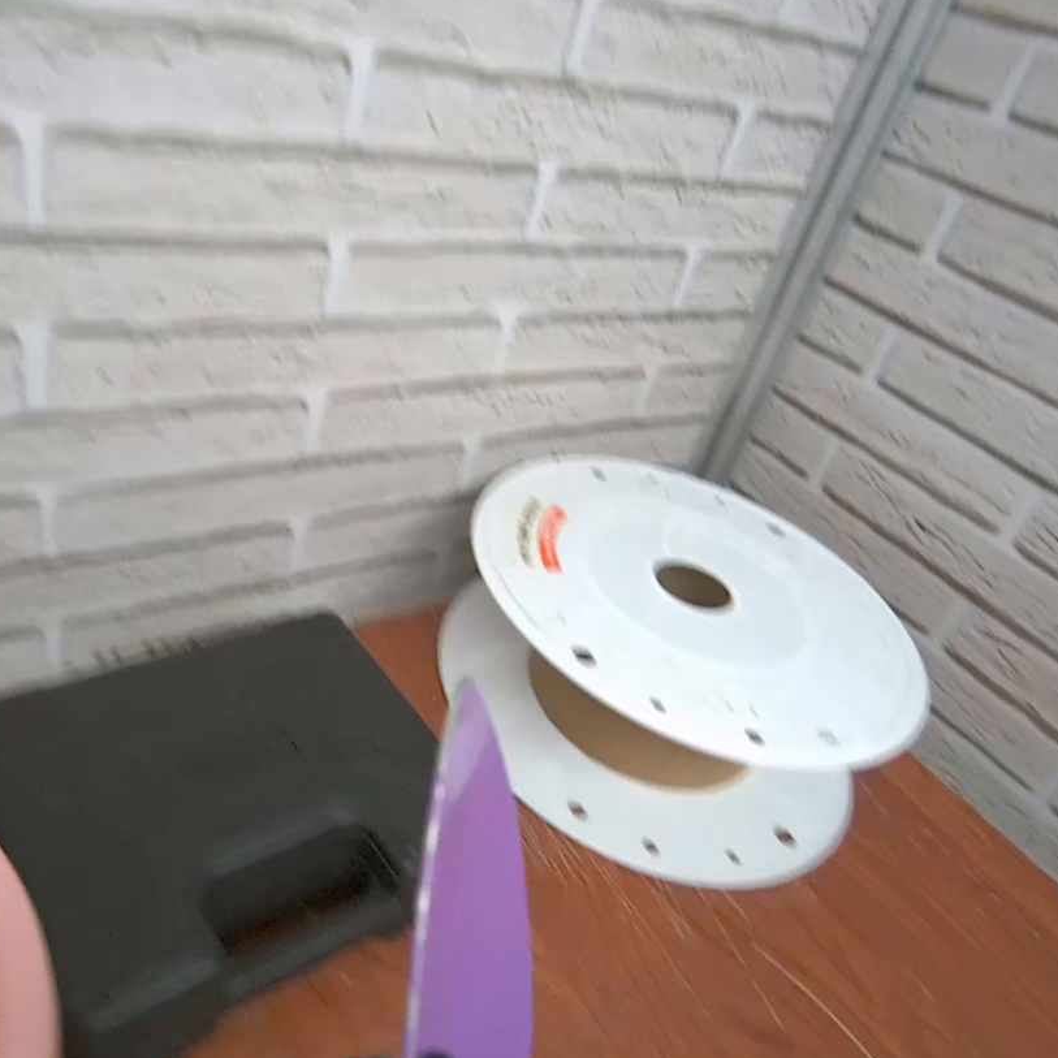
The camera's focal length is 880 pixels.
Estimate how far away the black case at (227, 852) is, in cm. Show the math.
Actual size ≈ 17.1 cm
Edges: (158, 659), (274, 982)
Size in pixels = √((274 − 158)² + (982 − 659)²) = 343 px
Depth = focal length × actual size / size in pixels = 880 × 17.1 / 343 = 43.9 cm
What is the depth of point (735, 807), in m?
0.572
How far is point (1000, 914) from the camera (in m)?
0.560
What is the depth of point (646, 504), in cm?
65.4
